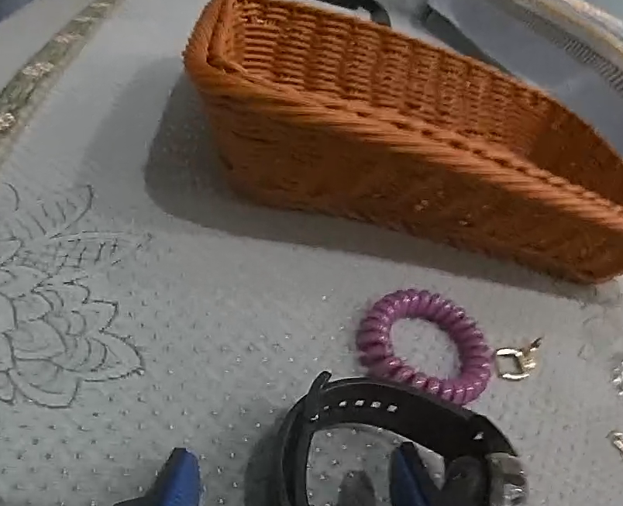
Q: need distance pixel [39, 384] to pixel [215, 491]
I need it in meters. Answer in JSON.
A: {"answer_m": 0.063}
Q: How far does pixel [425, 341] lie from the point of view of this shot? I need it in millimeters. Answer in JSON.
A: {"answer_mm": 181}
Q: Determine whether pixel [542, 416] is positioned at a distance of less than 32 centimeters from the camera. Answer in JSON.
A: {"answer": true}
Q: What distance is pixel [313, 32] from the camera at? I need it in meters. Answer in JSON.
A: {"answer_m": 0.301}
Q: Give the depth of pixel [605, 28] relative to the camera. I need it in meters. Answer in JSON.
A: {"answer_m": 0.601}
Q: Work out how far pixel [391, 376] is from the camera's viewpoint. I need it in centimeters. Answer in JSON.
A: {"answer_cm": 15.4}
